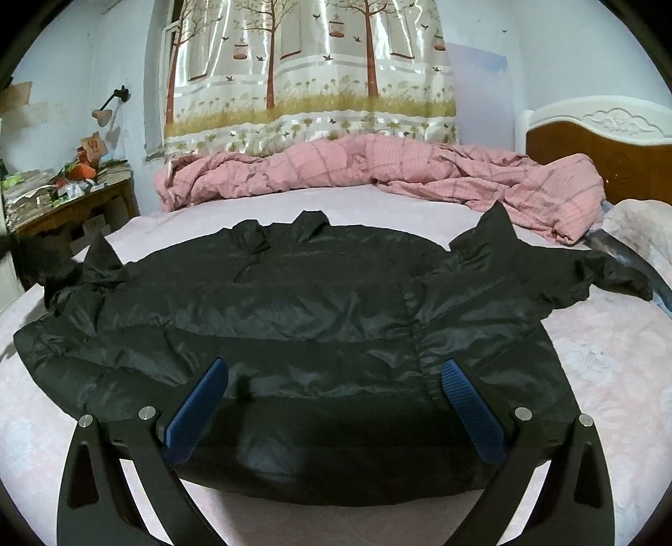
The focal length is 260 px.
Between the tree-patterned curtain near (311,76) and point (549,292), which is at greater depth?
Of the tree-patterned curtain near (311,76) and point (549,292), the one sitting further away is the tree-patterned curtain near (311,76).
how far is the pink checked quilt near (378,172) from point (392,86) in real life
The straight-line distance between point (392,86) and the pink checked quilt near (378,172) is 55.4 cm.
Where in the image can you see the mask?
I don't see any mask in this image.
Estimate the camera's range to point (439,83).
Point (439,83) lies at roughly 91.6 cm from the camera.
